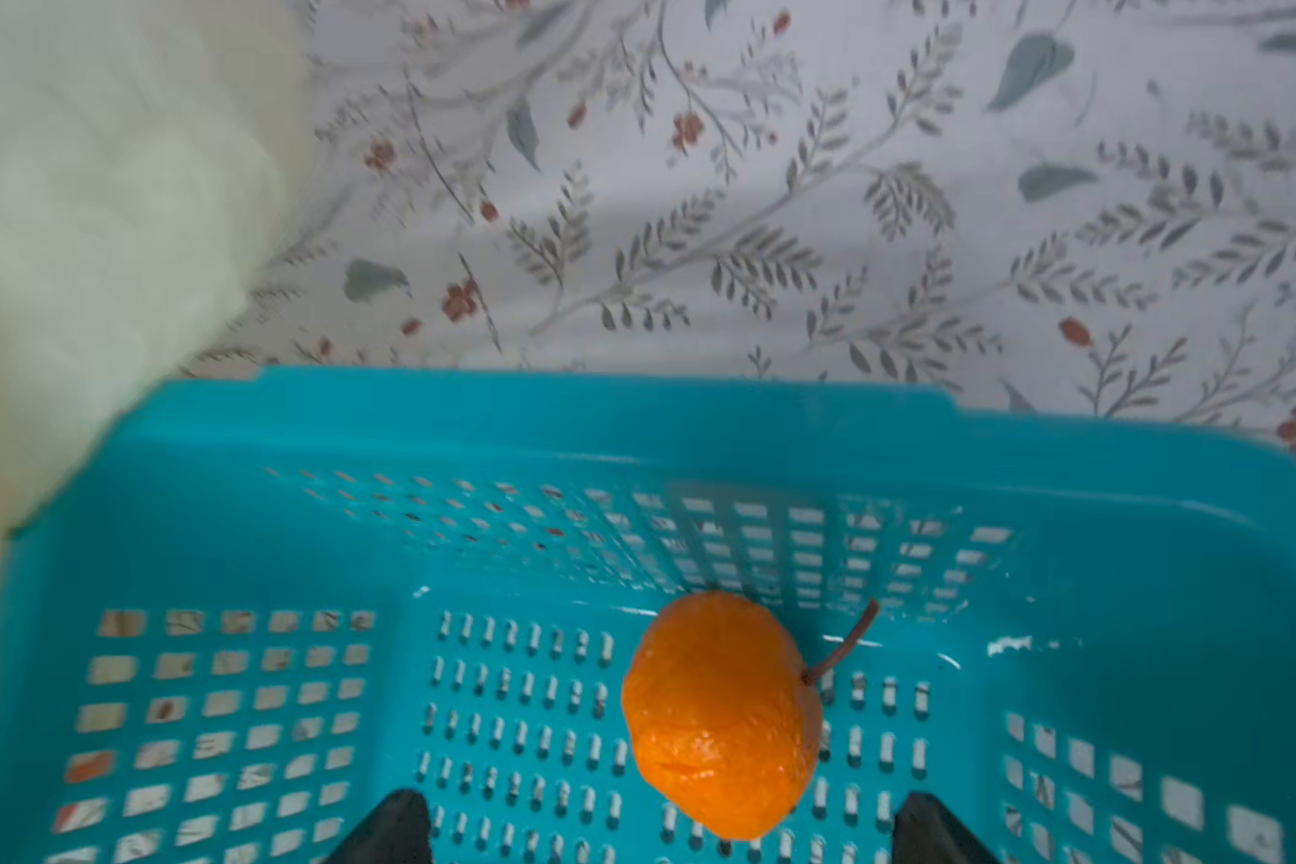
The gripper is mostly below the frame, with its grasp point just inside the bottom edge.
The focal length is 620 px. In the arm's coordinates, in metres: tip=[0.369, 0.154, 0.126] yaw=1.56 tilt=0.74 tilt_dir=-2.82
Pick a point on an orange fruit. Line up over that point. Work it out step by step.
Orange fruit: pixel (718, 712)
Spot straight below the gripper: (721, 759)
Error right in the picture ≈ 0.000 m
Error up in the picture ≈ 0.010 m
Picture right, in the arm's axes = (cos(yaw), sin(yaw)) = (cos(1.56), sin(1.56)) = (0.011, 1.000)
Picture up, in the arm's axes = (-sin(yaw), cos(yaw)) = (-1.000, 0.011)
Move = error right · picture right + error up · picture up = 0.000 · (0.011, 1.000) + 0.010 · (-1.000, 0.011) = (-0.010, 0.000) m
New position = tip + move = (0.369, 0.154) + (-0.010, 0.000) = (0.359, 0.154) m
Distance to move = √((-0.010)² + 0.000²) = 0.010 m
Lined up before moving (within 0.02 m)? 0.010 < 0.02, so yes
